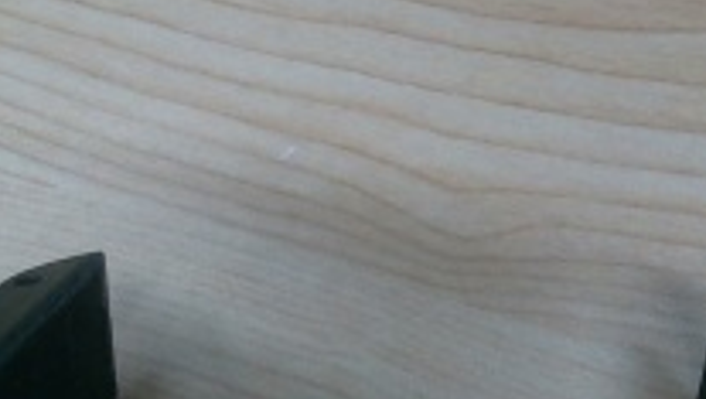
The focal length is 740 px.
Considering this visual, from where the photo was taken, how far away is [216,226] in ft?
0.378

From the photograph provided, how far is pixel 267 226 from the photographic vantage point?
0.115 m

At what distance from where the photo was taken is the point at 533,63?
134 mm

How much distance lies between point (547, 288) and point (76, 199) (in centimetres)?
7.5

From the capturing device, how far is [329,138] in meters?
0.124

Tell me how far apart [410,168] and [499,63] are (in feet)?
0.091

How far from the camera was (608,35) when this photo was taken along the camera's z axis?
0.138m

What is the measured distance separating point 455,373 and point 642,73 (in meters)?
0.066

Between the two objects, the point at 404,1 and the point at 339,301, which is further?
the point at 404,1

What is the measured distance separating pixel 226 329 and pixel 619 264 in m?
0.060

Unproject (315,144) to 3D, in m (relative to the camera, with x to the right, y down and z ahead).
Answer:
(-0.006, -0.009, 0.123)

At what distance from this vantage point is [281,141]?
124 mm

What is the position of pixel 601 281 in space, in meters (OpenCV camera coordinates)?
(0.037, 0.012, 0.111)

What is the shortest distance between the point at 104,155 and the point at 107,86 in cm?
1.4

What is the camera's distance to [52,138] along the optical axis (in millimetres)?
124

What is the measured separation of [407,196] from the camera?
119 millimetres

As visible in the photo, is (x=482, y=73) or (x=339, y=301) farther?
(x=482, y=73)

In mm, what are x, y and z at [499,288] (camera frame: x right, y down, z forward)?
(22, 13, 111)

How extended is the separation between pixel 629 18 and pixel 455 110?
0.040 meters

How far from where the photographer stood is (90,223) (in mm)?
115
